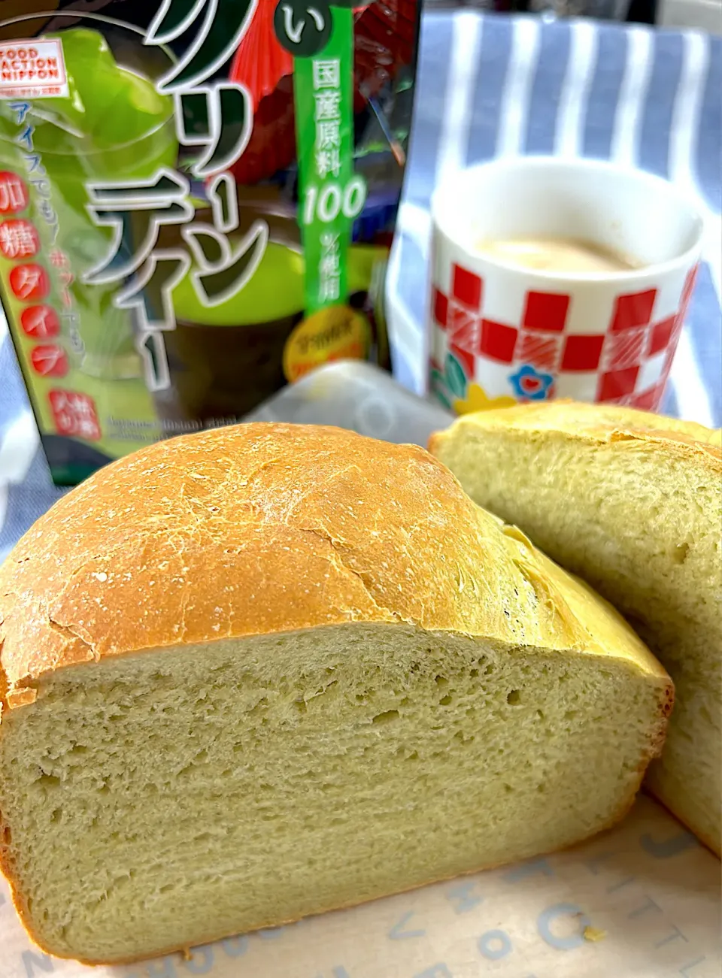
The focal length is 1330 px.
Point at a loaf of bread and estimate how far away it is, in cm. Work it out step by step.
Location: (623, 549)
Opposite edges: (549, 405), (717, 851)
Apparent span = sqrt((717 - 549)**2 + (851 - 405)**2) = 477 px
Actual span ~ 11.5 cm
Depth = focal length * actual span / apparent span = 1330 * 11.5 / 477 = 32.1 cm
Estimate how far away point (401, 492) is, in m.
0.295
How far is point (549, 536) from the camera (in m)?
0.332
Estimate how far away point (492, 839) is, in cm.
32.4
